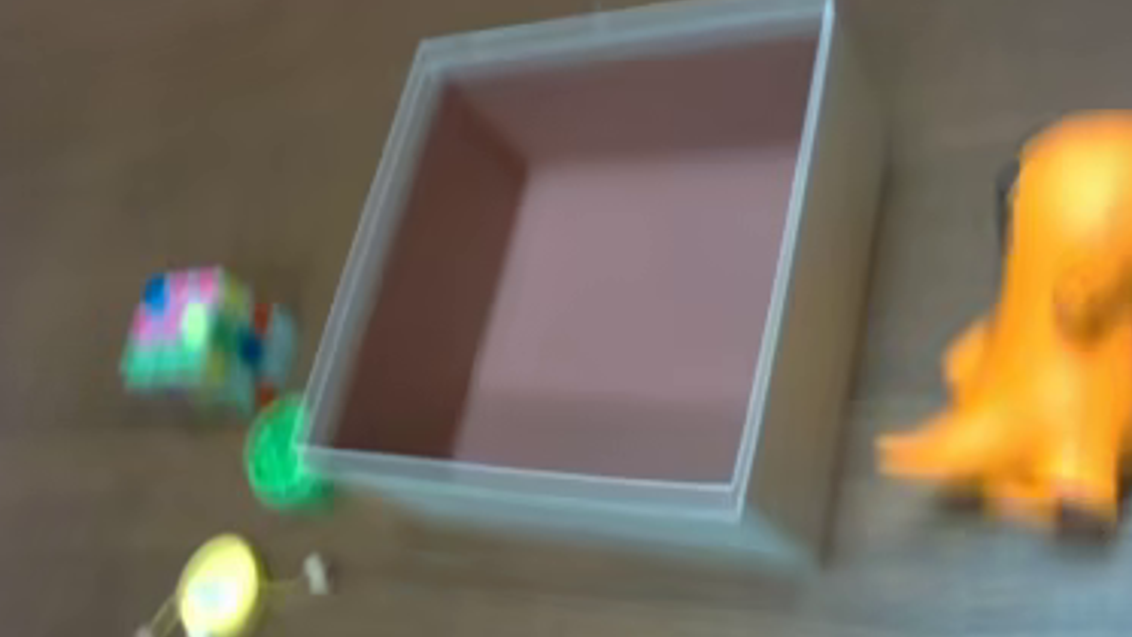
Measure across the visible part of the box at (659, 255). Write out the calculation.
Real span ≈ 20.8 cm
Edge pixels: (365, 208), (863, 288)
Span in the image = √((863 - 365)² + (288 - 208)²) = 504 px
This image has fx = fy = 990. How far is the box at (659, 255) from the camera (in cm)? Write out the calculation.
Depth = focal length × real span / span in the image = 990 × 20.8 / 504 = 40.9 cm
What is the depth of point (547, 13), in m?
0.531
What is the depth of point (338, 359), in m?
0.399
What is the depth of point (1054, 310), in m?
0.305
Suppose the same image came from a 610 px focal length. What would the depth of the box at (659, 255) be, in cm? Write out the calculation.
Depth = focal length × real span / span in the image = 610 × 20.8 / 504 = 25.2 cm
